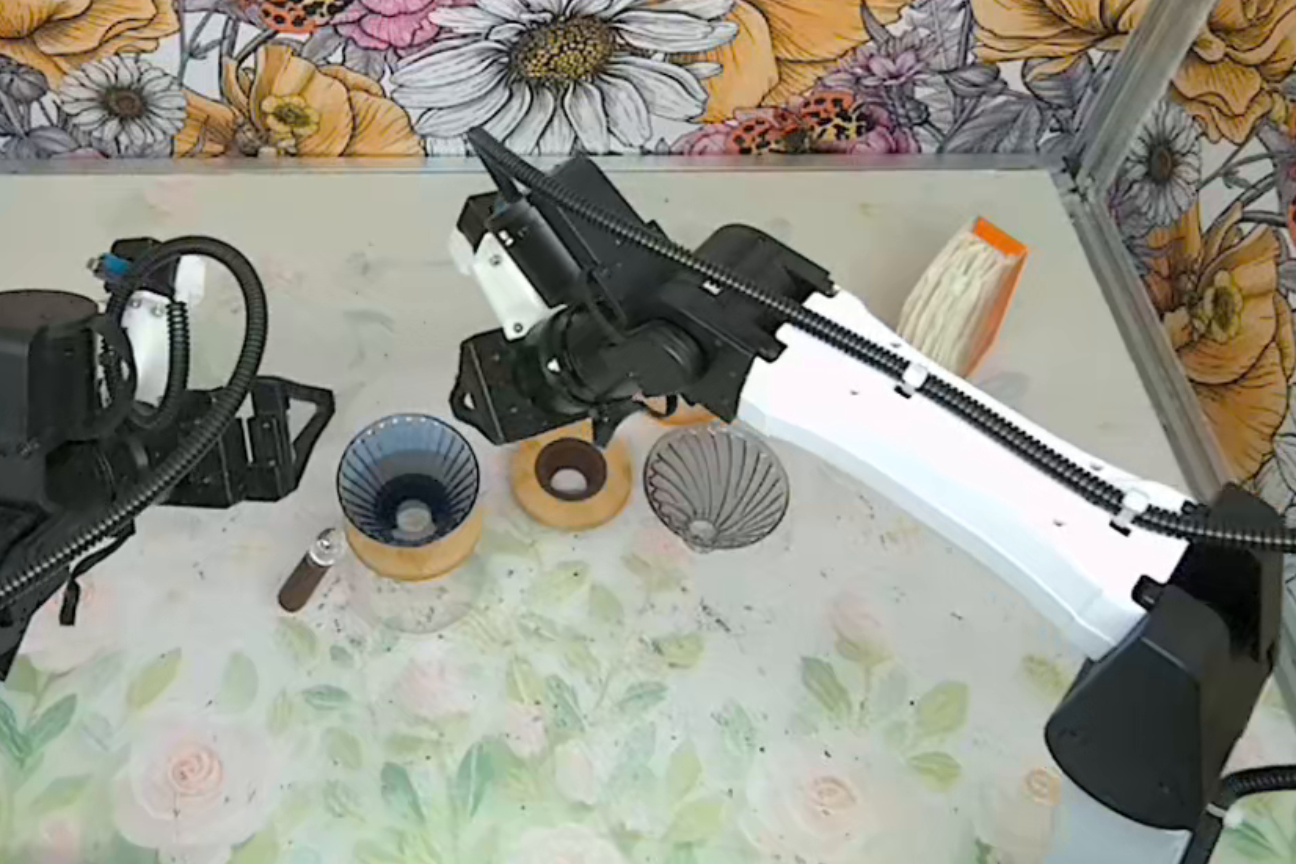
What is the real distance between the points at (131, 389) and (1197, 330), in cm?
97.5
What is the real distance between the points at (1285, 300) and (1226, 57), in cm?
22.9
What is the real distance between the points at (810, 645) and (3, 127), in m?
0.927
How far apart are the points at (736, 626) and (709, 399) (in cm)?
42.7
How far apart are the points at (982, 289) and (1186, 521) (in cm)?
56.3
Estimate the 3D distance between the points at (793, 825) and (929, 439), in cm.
46.0
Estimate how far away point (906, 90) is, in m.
1.216
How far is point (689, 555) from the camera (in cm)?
96.2
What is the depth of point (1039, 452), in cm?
48.9
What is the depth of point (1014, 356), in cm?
108.0
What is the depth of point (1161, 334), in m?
1.159
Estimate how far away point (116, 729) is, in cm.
87.4
